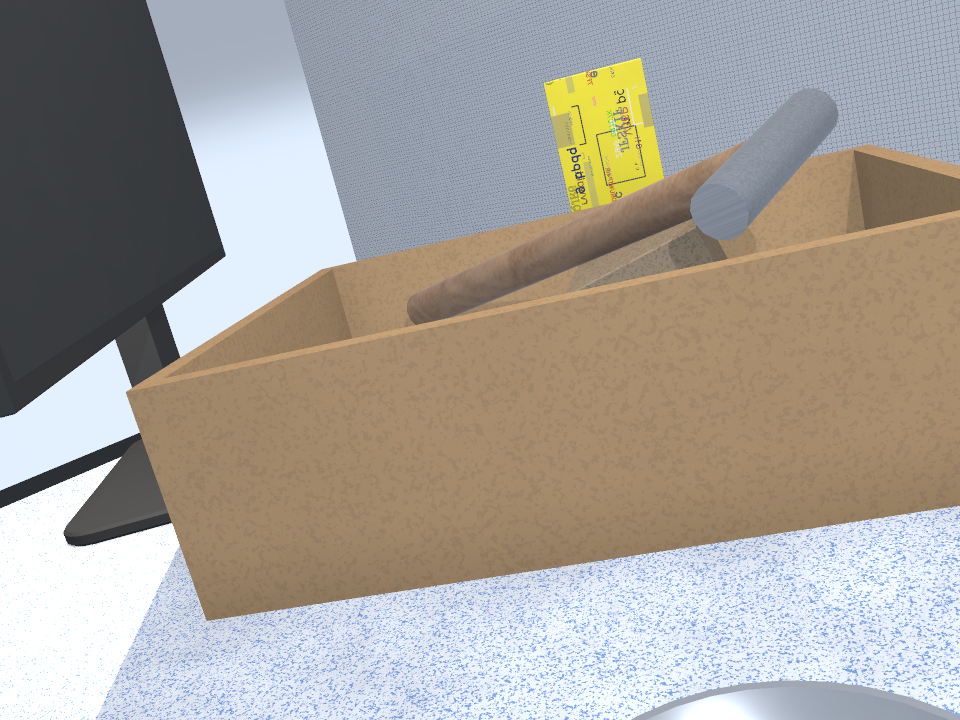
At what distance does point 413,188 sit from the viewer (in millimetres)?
5468

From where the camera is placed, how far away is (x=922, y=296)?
367 mm

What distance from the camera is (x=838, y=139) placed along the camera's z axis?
380.2 cm

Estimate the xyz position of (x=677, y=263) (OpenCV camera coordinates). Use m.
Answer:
(0.097, -0.047, 0.457)

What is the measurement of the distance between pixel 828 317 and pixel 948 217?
5.8cm

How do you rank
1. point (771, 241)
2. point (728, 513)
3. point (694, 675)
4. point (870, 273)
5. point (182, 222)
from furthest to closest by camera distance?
point (182, 222), point (771, 241), point (728, 513), point (870, 273), point (694, 675)

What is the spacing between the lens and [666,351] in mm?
388

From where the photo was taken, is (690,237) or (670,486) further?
(690,237)

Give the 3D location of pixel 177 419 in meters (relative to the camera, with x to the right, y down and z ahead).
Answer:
(-0.138, 0.027, 0.428)

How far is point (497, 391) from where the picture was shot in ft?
1.321

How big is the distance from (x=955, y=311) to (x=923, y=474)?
0.069m

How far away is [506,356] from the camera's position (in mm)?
398

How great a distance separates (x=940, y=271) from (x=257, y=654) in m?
0.326

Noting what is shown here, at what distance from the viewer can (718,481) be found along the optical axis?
40.0 centimetres

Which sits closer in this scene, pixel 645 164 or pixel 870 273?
pixel 870 273

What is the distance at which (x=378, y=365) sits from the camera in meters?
0.407

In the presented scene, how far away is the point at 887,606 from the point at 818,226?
1.201 ft

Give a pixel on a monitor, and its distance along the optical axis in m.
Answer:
[93,218], 0.565 m
